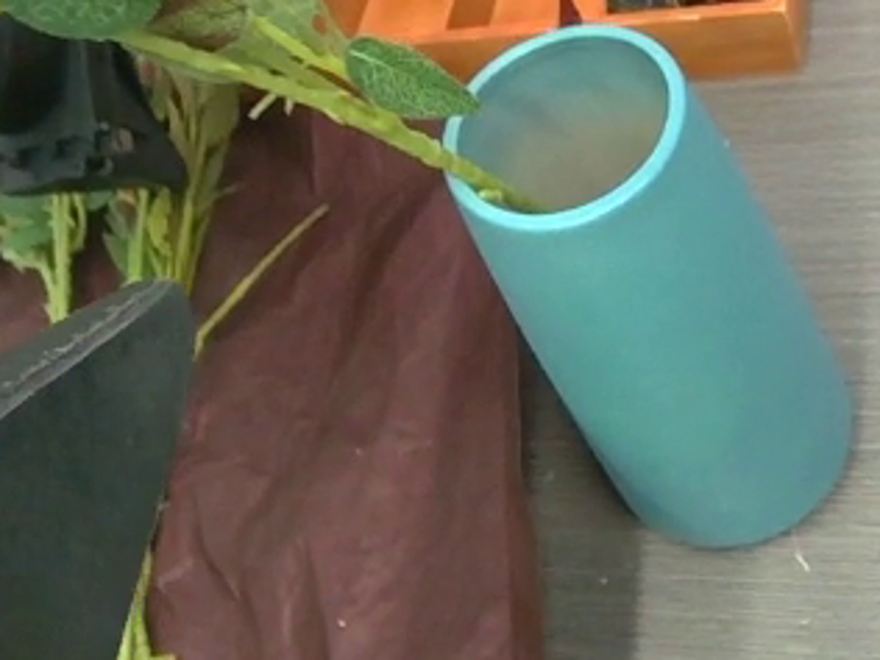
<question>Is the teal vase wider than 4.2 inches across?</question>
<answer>No.</answer>
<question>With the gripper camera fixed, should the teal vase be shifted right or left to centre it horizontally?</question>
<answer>Left.</answer>
